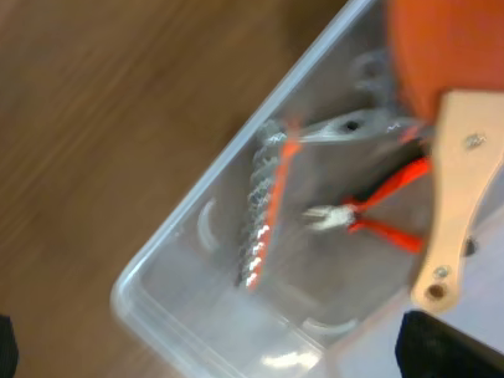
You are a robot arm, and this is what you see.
Query: How big is the gap between the gripper tips and the container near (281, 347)?
Result: roughly 10 inches
